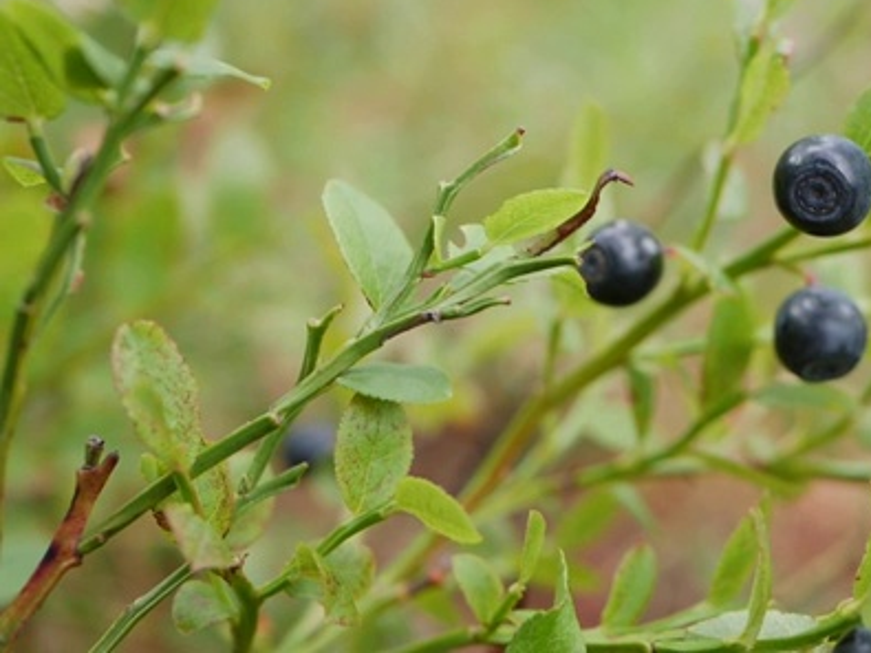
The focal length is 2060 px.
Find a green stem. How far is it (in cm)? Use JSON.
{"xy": [252, 429], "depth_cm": 15.4}
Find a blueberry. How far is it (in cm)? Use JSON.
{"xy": [825, 186], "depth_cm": 17.0}
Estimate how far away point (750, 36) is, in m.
0.192
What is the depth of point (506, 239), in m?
0.160
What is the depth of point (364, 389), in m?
0.161
